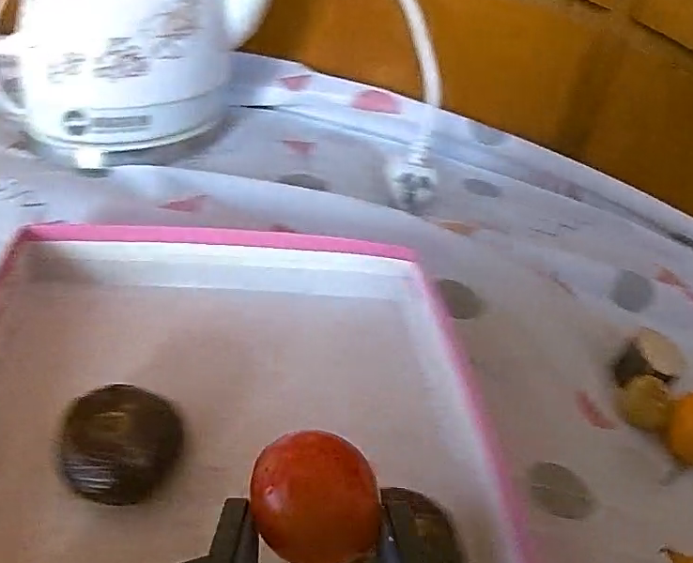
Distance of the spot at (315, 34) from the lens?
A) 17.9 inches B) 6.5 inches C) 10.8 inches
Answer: A
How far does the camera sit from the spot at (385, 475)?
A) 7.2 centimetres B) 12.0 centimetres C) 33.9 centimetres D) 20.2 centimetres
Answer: D
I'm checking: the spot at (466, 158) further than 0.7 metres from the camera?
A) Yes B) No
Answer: B
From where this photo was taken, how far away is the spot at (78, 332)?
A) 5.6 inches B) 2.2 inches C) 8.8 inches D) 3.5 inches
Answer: C
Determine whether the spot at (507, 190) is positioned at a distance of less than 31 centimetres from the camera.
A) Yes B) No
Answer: B
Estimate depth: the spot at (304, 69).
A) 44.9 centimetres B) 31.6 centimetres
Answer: A
